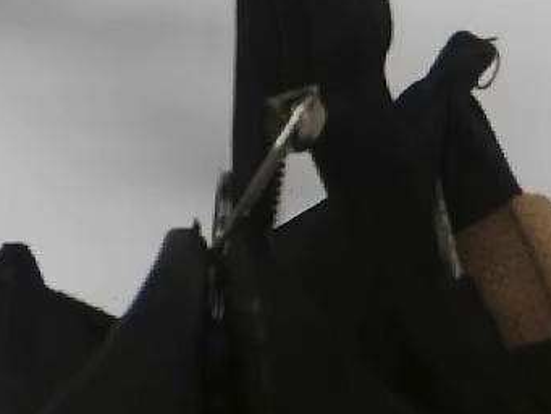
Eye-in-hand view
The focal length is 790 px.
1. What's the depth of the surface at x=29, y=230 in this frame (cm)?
about 32.6 centimetres
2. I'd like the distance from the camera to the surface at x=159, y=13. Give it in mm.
about 372 millimetres
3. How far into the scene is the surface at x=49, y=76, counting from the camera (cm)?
about 35.2 centimetres
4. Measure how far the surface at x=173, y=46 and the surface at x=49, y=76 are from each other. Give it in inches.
about 2.3 inches
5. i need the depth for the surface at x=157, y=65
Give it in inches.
about 14.2 inches
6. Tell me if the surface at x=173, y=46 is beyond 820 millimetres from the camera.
no
